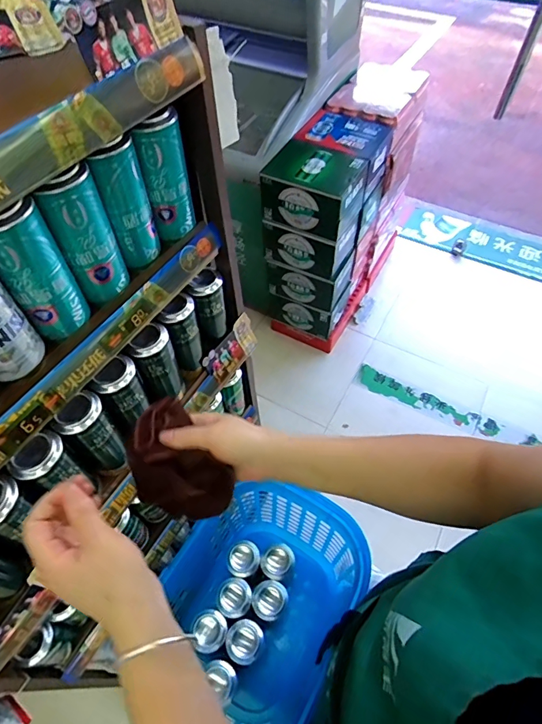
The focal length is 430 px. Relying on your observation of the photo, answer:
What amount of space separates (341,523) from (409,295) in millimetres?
1676

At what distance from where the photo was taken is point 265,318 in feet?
6.580

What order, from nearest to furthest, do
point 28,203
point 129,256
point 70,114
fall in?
point 70,114, point 28,203, point 129,256

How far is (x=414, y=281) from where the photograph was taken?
224.7 cm

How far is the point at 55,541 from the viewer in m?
0.345

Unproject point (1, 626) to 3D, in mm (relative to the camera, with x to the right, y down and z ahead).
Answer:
(-345, 338, 546)

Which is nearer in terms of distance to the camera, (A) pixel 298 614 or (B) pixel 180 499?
(B) pixel 180 499

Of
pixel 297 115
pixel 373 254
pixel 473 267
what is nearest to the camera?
pixel 297 115

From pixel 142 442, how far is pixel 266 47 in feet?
5.449

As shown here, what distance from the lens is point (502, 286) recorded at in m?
2.197

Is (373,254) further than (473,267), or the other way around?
(473,267)

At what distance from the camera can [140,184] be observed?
0.488 metres

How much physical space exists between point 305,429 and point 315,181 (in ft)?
3.081

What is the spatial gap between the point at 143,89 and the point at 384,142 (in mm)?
1272

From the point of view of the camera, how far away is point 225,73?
0.531m

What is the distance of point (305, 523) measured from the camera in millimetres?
969

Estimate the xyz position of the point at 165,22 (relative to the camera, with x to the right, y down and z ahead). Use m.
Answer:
(-0.099, -0.318, 0.399)

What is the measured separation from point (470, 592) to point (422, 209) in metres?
2.704

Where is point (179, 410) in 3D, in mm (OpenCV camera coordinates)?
(-103, 54, 475)

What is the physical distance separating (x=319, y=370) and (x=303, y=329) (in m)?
0.198

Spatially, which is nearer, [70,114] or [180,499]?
[70,114]

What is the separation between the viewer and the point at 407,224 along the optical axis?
242.8 centimetres

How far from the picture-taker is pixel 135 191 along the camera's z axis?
0.485 m
